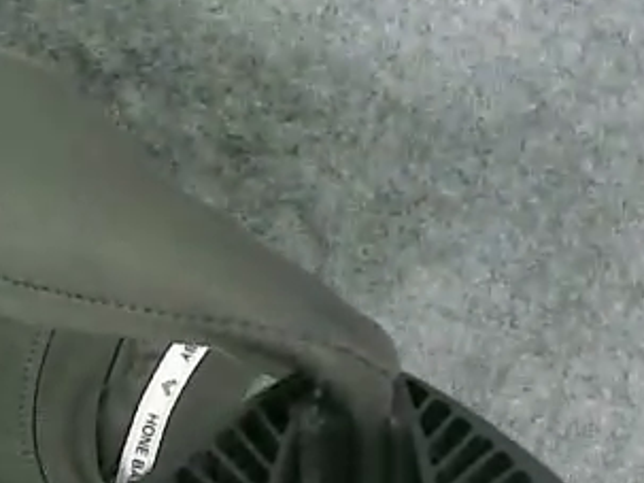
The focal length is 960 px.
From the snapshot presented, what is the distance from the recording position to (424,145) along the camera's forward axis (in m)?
0.326

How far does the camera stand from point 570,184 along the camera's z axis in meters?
0.341

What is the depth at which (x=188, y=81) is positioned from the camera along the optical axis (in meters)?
0.307

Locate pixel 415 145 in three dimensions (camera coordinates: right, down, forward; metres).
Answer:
(0.032, -0.033, 0.325)

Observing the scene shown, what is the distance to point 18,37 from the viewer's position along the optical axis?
0.295m

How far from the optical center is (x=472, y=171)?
33.1 cm

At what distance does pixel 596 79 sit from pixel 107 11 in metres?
0.171

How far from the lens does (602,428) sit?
34.4 cm

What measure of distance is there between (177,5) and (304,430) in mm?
213

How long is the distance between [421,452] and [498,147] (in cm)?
23.3

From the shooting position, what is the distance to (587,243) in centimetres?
34.3

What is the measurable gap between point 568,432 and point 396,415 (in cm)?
23.5

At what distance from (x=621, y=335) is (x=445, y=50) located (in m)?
0.124

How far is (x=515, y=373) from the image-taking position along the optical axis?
33.5cm

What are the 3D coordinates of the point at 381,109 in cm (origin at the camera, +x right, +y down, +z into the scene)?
(2.0, -4.4, 32.2)

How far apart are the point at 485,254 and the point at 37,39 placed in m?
0.159

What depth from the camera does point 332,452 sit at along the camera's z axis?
0.125m

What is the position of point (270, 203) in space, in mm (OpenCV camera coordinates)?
(-16, -12, 313)
